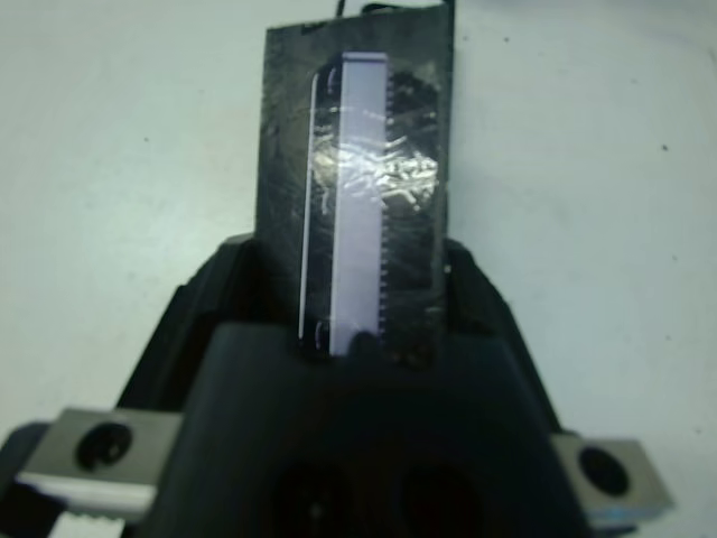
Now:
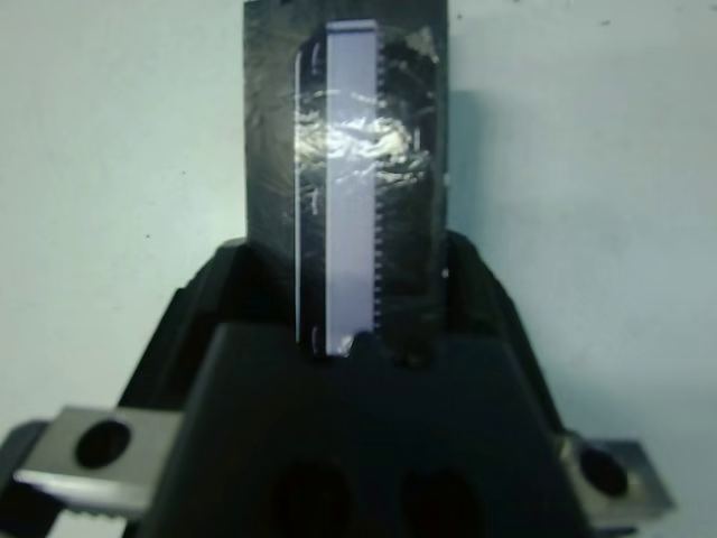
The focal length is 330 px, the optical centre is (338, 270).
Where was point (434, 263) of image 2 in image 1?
moved
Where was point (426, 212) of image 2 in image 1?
moved
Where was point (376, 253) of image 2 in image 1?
moved
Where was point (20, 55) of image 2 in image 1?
out of view
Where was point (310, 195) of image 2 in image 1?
moved
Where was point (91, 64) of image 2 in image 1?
out of view
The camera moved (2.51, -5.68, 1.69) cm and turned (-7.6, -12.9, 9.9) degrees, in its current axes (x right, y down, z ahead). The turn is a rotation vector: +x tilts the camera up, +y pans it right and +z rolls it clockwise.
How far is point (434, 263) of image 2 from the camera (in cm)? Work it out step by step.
Same point in image 1: it moved, so can't triangulate
Estimated depth: about 8.5 cm
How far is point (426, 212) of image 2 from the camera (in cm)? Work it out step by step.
Same point in image 1: it moved, so can't triangulate
Estimated depth: about 8.5 cm
